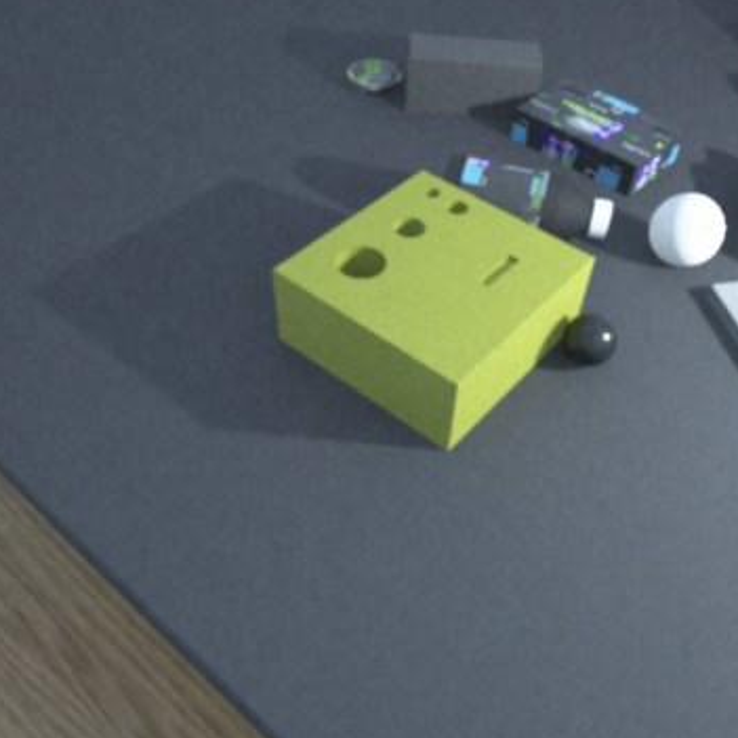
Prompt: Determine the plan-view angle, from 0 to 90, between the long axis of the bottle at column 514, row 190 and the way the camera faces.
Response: 75 deg

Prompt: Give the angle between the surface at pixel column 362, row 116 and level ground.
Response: 0 deg

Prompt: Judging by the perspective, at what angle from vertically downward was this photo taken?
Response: 43 deg

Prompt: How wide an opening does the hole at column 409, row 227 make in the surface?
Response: 1 inch

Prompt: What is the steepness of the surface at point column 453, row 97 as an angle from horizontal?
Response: 90 deg

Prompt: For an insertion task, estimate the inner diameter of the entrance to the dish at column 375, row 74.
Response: 2 inches

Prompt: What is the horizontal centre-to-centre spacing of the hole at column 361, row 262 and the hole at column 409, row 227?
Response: 2 inches

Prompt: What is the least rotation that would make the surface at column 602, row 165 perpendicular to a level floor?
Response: 0 deg

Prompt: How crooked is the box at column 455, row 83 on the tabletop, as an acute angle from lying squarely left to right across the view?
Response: 4 deg

